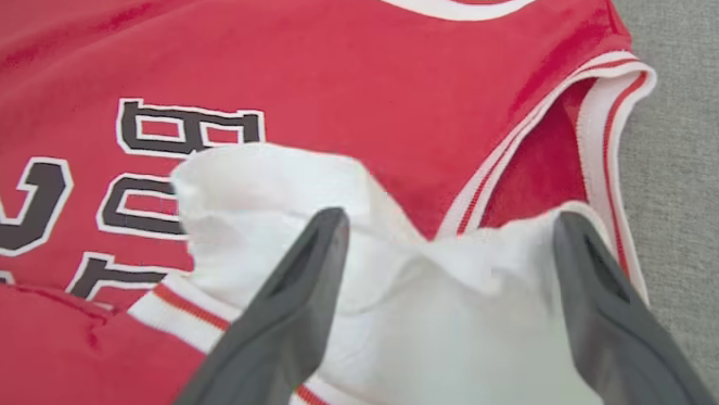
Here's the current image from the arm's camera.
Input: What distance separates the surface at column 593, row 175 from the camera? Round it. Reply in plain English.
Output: Roughly 0.16 meters.
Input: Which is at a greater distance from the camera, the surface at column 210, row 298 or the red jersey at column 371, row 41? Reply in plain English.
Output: The red jersey at column 371, row 41 is the farther one.
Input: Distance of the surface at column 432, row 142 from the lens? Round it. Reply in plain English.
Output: I'd say 0.19 meters.
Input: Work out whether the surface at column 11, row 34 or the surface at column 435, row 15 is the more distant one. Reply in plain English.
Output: The surface at column 11, row 34 sits farther back.
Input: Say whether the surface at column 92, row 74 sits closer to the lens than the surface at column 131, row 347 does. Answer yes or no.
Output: no
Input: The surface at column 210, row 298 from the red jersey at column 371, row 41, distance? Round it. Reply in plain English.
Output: About 0.12 meters, straight-line.
